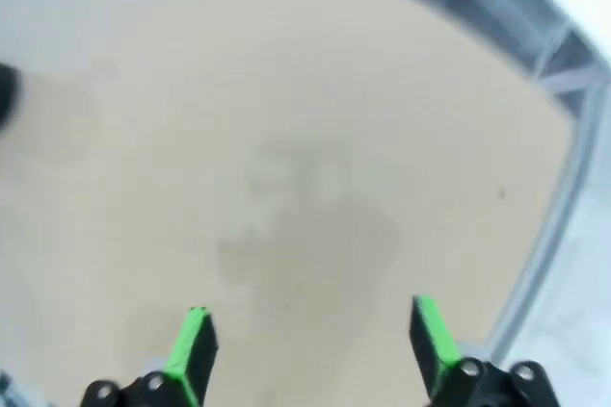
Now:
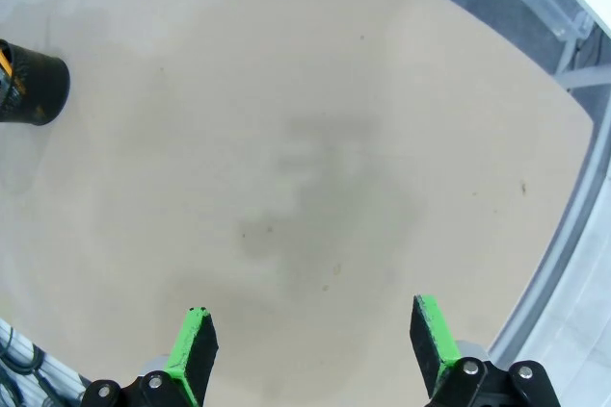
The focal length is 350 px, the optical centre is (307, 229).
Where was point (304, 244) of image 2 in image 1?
[264, 259]
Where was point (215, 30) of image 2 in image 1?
[171, 31]
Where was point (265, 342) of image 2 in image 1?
[227, 364]
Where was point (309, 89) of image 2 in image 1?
[269, 92]
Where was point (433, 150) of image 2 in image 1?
[403, 155]
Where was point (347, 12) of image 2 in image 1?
[310, 10]
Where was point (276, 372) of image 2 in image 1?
[240, 396]
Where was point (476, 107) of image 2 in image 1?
[449, 109]
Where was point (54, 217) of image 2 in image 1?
[8, 232]
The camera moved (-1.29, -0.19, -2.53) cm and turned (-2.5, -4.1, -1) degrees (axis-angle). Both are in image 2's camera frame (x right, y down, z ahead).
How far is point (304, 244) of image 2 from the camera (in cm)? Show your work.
In image 1: (264, 259)
Lens distortion: small
Without the rotation = (264, 259) rotated by (2.5, 4.1, 1) degrees = (289, 243)
Disparity in x = 289 − 304 = -15 px
Pixels from centre = 289 − 307 = -18 px
Depth = (focal length × move right − pixels from centre × move ahead) / disparity = (350 × (-1.29) − (-18) × (-2.53)) / (-15) = (-451.5 − 45.54) / (-15) = -497.04 / (-15) = 33.1 cm
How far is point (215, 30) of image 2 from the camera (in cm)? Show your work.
In image 1: (171, 31)
Lens distortion: too large to triangulate
Depth by eye ≈ 29.5 cm
